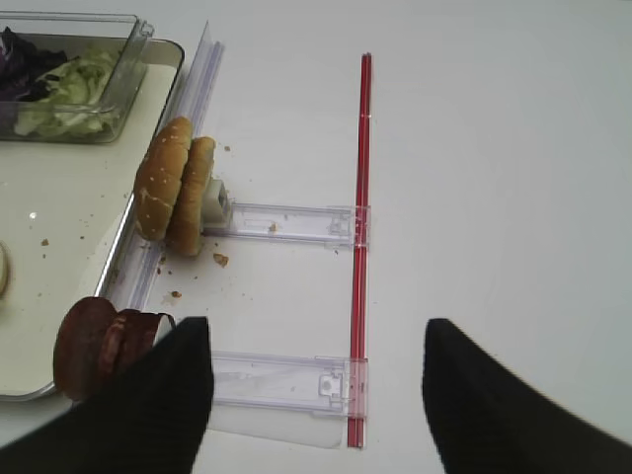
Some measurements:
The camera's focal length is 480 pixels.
### I want to know how far pixel 569,134 is from the camera.
0.461 m

### Does pixel 94,216 lie beyond 0.82 m of the camera? Yes or no?
No

### Of pixel 459,228 and pixel 611,344, which one is farther from the camera?
Pixel 459,228

### Say the depth of pixel 506,152.
0.449 m

### Length of the straight line joining pixel 459,228 and pixel 491,79?
0.198 m

### Check: pixel 491,79 nearer than 0.2 m to camera? Yes or no?
No

### What's the camera depth reading for pixel 50,144?
0.446 m

